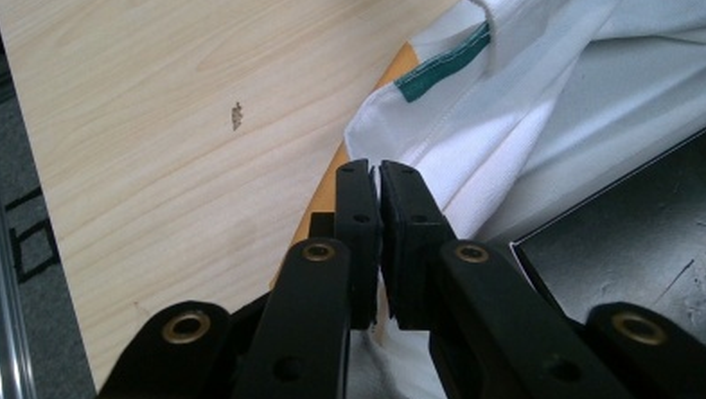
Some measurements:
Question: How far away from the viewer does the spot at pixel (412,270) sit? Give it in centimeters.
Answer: About 8.5 cm from the camera.

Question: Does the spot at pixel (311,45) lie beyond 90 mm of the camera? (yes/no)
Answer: yes

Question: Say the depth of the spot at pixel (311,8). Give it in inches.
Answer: Maybe 8.5 in.

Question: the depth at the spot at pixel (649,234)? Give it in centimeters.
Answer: About 10.8 cm from the camera.

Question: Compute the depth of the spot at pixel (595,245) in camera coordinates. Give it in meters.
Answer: 0.110 m from the camera.

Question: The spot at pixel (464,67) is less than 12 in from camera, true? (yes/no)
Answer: yes

